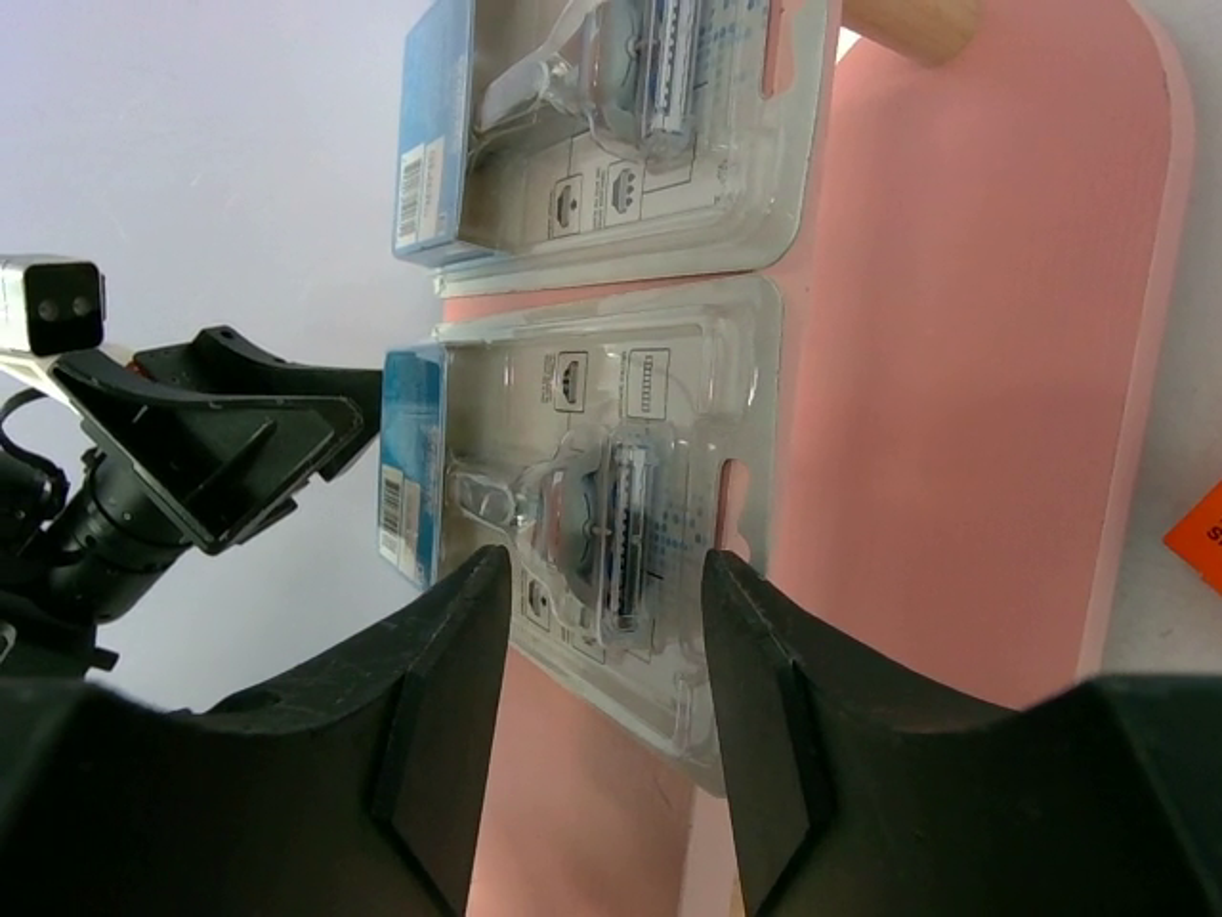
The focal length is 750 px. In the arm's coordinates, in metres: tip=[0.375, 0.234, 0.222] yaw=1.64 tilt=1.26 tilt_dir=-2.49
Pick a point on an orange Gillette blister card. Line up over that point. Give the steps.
Orange Gillette blister card: at (1194, 539)
Spot straight below the gripper: (662, 547)
Error right in the image: about 0.028 m
Error up in the image: about -0.002 m
Image right, in the arm's axes = (cos(yaw), sin(yaw)) = (cos(1.64), sin(1.64)) = (-0.069, 0.998)
Image up, in the arm's axes = (-sin(yaw), cos(yaw)) = (-0.998, -0.069)
Move = error right * image right + error up * image up = 0.028 * (-0.069, 0.998) + (-0.002) * (-0.998, -0.069) = (0.000, 0.028) m
Goal = tip + move = (0.375, 0.234) + (0.000, 0.028) = (0.375, 0.262) m
Length of the move = sqrt(0.000^2 + 0.028^2) = 0.028 m
Lined up before moving (within 0.02 m)? 0.028 >= 0.02, so no
